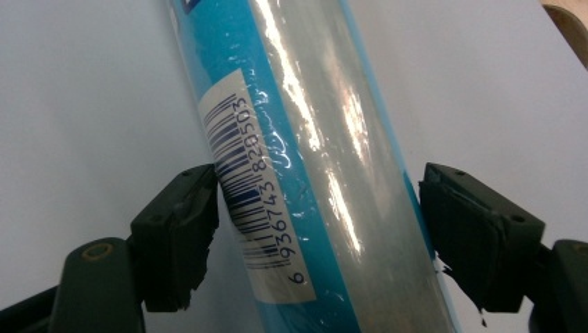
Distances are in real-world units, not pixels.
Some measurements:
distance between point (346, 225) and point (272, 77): 4.5 cm
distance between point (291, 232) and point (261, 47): 4.7 cm
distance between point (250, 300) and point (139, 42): 12.5 cm
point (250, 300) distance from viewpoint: 13.1 cm
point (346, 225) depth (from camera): 6.7 cm
